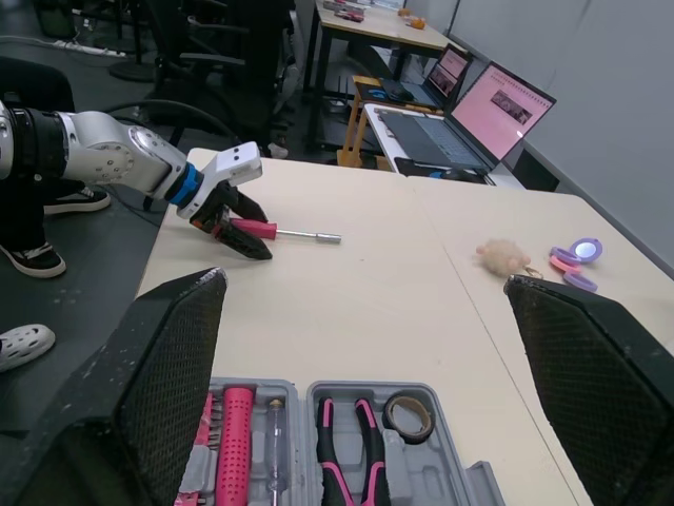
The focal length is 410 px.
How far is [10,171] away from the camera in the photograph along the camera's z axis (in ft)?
1.17

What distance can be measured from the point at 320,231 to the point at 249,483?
0.35 metres

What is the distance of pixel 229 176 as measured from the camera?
489 mm

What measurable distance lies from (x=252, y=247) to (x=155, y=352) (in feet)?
1.42

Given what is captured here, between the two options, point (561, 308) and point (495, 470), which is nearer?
point (561, 308)

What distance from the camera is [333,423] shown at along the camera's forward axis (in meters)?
0.34

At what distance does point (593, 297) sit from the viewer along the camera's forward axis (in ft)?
0.25

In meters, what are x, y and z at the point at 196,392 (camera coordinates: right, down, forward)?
(-0.028, 0.027, 0.081)

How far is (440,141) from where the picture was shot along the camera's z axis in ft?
3.80

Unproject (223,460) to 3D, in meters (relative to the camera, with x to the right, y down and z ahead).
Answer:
(-0.084, 0.147, 0.295)

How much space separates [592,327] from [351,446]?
297 mm

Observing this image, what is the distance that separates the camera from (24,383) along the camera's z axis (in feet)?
3.25

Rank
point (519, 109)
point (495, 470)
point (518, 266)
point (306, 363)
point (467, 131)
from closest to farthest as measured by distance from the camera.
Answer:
point (495, 470) → point (306, 363) → point (518, 266) → point (519, 109) → point (467, 131)

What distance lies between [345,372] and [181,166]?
0.30 meters

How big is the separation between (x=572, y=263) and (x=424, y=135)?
26.95 inches

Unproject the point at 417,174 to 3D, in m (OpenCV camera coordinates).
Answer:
(0.183, -0.193, 0.976)

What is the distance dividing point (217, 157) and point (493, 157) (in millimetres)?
783

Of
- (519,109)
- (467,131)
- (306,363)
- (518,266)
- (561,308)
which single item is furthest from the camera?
(467,131)

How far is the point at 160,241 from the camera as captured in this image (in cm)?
49.0

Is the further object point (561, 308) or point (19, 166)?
point (19, 166)

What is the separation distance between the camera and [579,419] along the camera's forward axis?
0.243 feet

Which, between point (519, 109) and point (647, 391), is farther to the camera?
point (519, 109)

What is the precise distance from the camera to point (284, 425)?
0.33m
